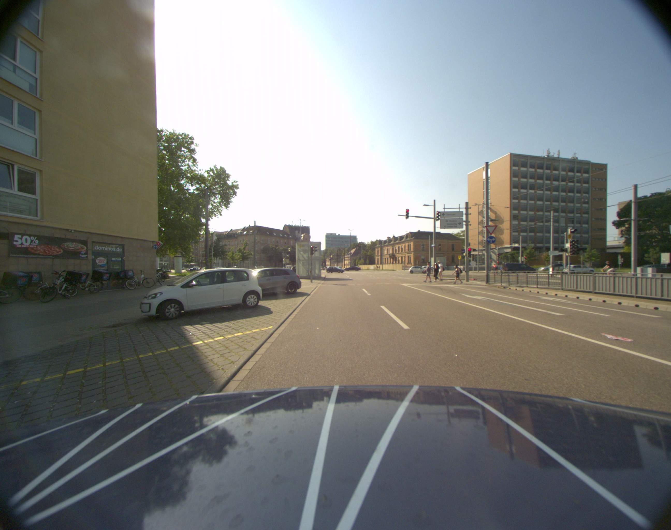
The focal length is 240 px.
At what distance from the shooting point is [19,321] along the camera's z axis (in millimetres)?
7218

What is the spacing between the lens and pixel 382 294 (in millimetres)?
12179

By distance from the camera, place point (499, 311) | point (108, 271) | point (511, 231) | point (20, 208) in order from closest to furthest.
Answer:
point (499, 311), point (20, 208), point (108, 271), point (511, 231)

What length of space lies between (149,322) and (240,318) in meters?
2.38

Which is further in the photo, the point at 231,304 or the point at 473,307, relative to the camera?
the point at 473,307

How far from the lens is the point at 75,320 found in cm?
748

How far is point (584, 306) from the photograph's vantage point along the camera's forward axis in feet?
30.2

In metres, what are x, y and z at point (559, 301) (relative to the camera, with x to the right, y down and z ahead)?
(9.82, 1.48, 10.38)

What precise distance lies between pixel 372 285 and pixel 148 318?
13202 mm

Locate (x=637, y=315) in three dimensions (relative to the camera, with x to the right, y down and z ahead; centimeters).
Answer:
(968, 152, 757)

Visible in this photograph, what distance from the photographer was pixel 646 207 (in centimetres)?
6019

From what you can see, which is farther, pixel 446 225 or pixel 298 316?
pixel 446 225

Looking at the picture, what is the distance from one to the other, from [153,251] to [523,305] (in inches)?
872

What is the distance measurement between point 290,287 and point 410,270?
36.6m

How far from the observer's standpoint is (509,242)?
77.6 m

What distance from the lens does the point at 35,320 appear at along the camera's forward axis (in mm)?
7350

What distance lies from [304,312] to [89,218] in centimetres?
1345

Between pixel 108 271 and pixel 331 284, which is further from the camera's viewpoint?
pixel 331 284

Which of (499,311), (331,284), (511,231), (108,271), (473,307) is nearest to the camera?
(499,311)

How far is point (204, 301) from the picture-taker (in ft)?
24.3

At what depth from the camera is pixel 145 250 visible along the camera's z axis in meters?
16.4

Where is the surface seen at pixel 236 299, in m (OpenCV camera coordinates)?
(-3.44, 1.10, 8.06)

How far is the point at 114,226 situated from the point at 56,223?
2.94 m
